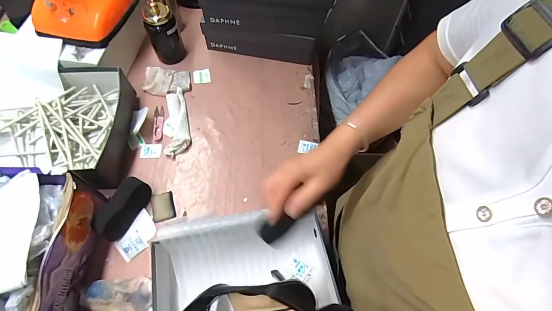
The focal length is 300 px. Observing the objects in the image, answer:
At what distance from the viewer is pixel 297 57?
80.8 cm

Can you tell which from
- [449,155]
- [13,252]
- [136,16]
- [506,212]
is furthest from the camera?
[136,16]

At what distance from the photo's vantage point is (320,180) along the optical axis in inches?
15.14

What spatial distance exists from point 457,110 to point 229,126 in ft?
1.785

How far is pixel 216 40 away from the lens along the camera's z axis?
79.3cm

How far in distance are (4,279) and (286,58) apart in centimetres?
72.2

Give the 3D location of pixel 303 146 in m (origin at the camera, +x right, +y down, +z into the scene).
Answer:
(0.064, -0.021, 0.699)

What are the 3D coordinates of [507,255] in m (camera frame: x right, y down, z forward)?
(0.159, 0.069, 0.204)

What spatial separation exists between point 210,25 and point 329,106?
434 mm

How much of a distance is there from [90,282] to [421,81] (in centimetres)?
64.6

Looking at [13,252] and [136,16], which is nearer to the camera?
[13,252]

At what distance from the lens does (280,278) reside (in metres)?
0.567

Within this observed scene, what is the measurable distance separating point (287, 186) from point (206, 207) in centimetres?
31.1

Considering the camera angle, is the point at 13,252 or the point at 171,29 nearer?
the point at 13,252

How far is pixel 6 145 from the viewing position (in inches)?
24.77

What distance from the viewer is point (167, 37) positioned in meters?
0.752

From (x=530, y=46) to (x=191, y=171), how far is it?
606 millimetres

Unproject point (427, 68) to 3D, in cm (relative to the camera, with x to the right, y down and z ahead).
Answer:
(20.3, -11.7, 39.8)

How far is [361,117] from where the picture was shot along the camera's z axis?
1.377 feet

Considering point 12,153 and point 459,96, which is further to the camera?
point 12,153

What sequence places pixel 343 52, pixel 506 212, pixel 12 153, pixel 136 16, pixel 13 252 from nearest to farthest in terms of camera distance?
pixel 506 212
pixel 13 252
pixel 12 153
pixel 136 16
pixel 343 52

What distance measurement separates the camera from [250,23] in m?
0.729

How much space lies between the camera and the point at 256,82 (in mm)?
793
